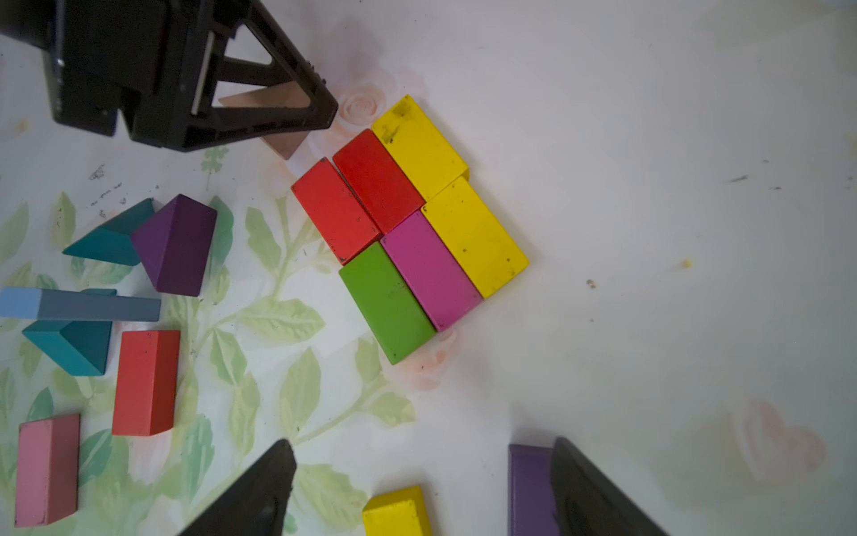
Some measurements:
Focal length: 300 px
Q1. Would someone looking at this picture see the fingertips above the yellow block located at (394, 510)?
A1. Yes.

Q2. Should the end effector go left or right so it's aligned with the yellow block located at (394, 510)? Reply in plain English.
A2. To reach the yellow block located at (394, 510), the hand has to go left.

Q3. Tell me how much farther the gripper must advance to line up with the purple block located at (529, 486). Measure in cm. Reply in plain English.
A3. The gripper's remaining advance to be level with the purple block located at (529, 486) is 2.6 cm.

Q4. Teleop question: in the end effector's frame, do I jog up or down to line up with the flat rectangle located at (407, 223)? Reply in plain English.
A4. To aim directly at the flat rectangle located at (407, 223), the end effector must shift, in its own frame, up.

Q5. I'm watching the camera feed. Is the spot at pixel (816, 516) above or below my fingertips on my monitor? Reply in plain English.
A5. In the photo, the spot at pixel (816, 516) is below the fingertips.

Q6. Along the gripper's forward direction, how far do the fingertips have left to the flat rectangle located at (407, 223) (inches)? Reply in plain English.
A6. The axial distance from the jaws to the flat rectangle located at (407, 223) is 4.1 in.

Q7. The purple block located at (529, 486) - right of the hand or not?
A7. yes

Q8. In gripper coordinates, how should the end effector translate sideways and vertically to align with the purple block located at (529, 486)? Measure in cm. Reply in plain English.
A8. The alignment correction needed for the purple block located at (529, 486) in the end effector's frame is 5.1 cm to the right and 6.0 cm down.

